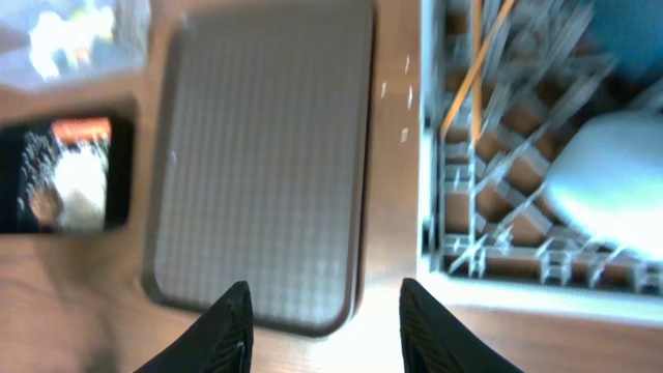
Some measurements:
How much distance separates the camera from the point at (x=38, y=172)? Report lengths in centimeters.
55.7 centimetres
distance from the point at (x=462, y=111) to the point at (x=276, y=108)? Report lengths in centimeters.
21.9 centimetres
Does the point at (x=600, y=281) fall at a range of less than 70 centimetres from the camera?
yes
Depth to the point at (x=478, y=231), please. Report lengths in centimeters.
32.2 centimetres
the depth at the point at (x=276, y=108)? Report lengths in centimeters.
42.0 centimetres
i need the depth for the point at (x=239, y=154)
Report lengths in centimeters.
43.1 centimetres
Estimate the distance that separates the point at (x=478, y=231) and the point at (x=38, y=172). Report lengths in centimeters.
67.5 centimetres
